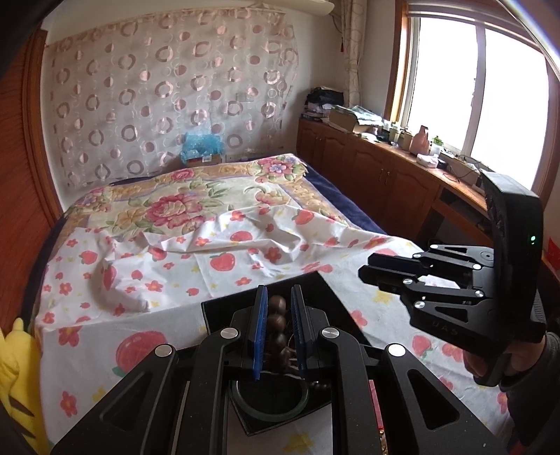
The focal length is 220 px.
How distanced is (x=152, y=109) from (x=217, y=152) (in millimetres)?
712

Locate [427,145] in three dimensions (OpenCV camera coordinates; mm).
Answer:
(1043, -651, 1154)

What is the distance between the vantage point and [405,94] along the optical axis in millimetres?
1335

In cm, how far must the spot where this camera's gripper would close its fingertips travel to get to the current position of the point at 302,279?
9.8

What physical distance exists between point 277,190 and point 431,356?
99.2 centimetres

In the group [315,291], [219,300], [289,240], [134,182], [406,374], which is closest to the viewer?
[406,374]

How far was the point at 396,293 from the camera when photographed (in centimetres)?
15.2

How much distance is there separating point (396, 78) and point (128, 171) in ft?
8.003

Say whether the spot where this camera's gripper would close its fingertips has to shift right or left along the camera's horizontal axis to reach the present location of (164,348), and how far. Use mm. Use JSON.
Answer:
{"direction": "left", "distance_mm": 44}

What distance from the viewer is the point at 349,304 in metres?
0.266

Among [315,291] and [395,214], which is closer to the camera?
[315,291]

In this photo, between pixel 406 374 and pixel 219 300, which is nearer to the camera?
pixel 406 374

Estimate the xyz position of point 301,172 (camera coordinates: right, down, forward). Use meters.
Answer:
(0.127, -0.390, 1.231)

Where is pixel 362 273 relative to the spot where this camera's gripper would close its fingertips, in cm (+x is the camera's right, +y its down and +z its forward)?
(7.5, -0.3, 5.2)

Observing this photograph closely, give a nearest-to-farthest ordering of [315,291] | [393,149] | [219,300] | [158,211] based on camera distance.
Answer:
[219,300], [315,291], [158,211], [393,149]

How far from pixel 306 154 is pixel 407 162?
1128 mm

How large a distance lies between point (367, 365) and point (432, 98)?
2054 millimetres

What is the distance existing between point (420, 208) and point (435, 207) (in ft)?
0.380

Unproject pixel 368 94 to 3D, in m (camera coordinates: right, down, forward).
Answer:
(0.824, -1.337, 1.559)

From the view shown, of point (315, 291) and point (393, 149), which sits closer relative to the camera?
point (315, 291)

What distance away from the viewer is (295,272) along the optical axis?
58.8cm

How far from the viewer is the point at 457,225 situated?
91.4 cm

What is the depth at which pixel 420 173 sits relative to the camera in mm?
1051

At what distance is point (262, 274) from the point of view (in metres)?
0.602

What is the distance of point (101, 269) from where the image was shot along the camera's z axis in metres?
0.513

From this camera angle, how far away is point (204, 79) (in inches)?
52.97

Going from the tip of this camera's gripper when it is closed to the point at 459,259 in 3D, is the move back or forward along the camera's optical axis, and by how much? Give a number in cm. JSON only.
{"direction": "forward", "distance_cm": 2.1}
